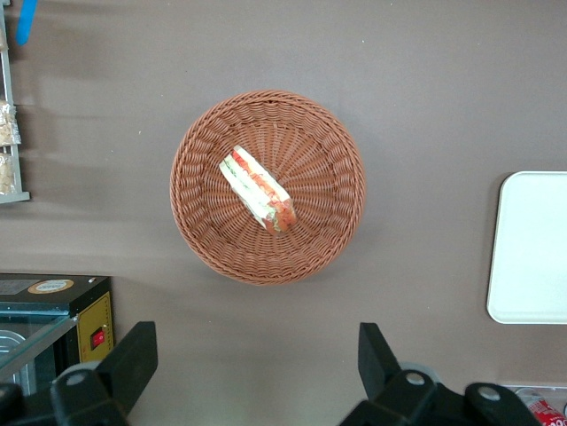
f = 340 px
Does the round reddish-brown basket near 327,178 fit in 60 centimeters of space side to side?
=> Yes
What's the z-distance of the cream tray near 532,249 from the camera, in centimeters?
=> About 58.3 centimeters from the camera.
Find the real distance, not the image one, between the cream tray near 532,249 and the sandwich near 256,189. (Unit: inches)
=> Around 19.1 inches.
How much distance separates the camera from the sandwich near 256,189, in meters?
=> About 0.466 meters from the camera.
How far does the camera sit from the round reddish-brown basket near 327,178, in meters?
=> It's roughly 0.555 meters from the lens.
